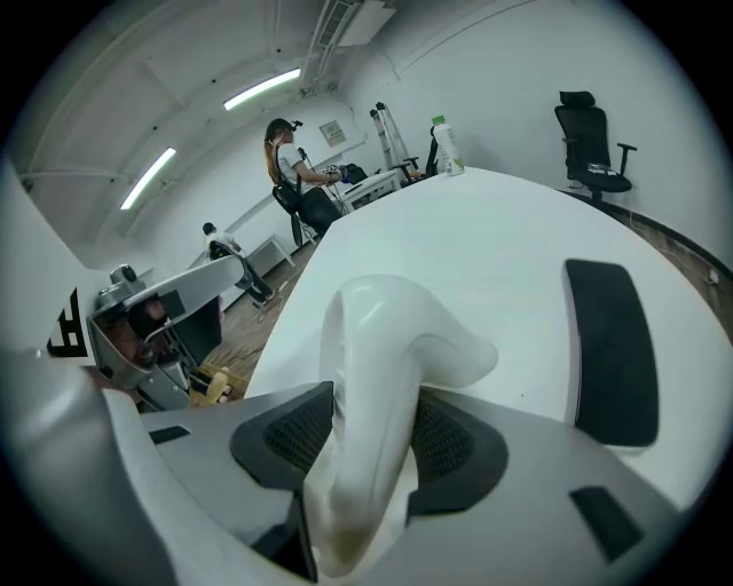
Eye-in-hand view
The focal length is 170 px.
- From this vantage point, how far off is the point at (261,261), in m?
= 3.637
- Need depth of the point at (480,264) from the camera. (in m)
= 0.189
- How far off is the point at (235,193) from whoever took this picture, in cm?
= 273.8
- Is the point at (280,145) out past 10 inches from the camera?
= yes
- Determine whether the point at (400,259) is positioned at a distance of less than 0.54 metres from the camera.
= yes
